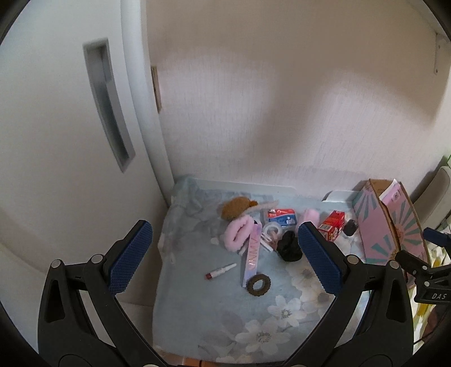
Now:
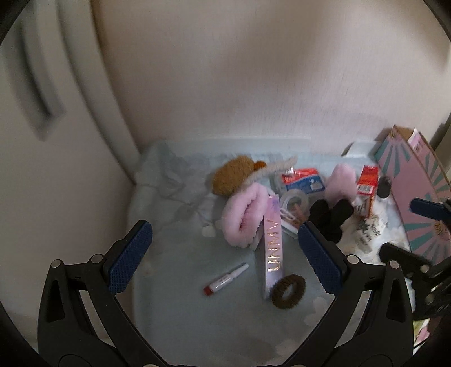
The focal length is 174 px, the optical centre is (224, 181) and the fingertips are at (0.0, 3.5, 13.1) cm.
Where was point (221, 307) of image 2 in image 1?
[214, 288]
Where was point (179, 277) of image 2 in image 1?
[191, 266]
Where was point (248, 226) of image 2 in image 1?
[239, 240]
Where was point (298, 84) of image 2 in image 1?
[287, 152]
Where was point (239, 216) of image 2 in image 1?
[234, 233]
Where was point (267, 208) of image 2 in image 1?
[252, 231]
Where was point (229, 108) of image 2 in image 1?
[239, 163]
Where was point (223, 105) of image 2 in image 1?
[235, 160]
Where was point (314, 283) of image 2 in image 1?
[278, 283]
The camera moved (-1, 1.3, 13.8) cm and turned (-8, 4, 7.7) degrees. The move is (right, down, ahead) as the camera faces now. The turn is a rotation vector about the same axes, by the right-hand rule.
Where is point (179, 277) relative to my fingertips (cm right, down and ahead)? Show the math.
Match in image 1: (191, 266)
Lens distortion: large, but it mostly cancels out here
With the camera's turn undone = (191, 266) rotated by (8, -4, -7.7) degrees = (190, 243)
Shift in y = 243 - 277 = -34 px
Pixels from centre = 243 - 181 = 62 px
Depth = (focal length * move down - pixels from centre * move ahead) / shift = (174 * 1.3 - 62 * 13.8) / (-34) = (226.2 - 855.6) / (-34) = -629.4 / (-34) = 18.5 cm
Right of the camera ≈ -5.5 cm
Down from the camera ≈ 11.7 cm
From the fingertips = (right, down, depth) - fingertips = (-5.5, 11.7, 18.5) - (0.0, 3.5, 13.1) = (-5.5, 8.2, 5.4) cm
Between the fingers? no
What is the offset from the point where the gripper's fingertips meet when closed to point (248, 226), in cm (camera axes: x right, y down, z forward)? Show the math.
Match in image 1: (239, 240)
Lens distortion: too large to triangulate
Depth by eye ≈ 20.1 cm
Right of the camera ≈ 2.9 cm
Down from the camera ≈ 5.4 cm
From the fingertips = (right, down, depth) - fingertips = (2.9, 5.4, 20.1) - (0.0, 3.5, 13.1) = (2.9, 1.9, 7.0) cm
Between the fingers? no
